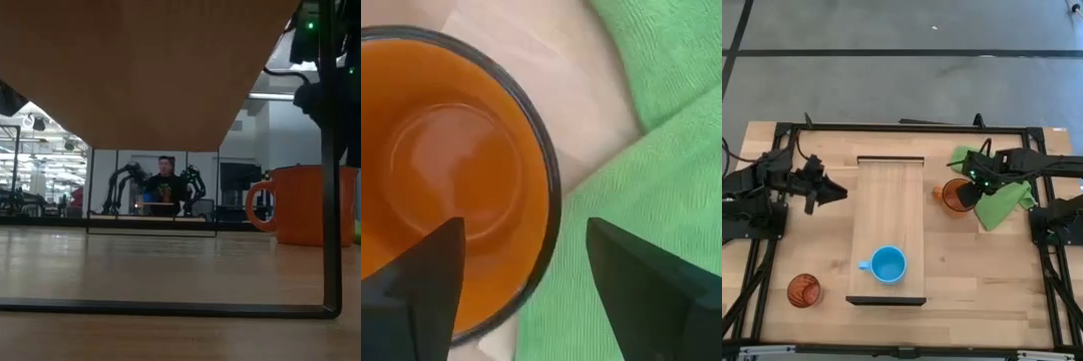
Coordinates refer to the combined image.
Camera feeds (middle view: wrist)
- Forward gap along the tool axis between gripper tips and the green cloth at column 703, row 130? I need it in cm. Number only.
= 8
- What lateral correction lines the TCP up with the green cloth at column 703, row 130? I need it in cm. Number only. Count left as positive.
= -10
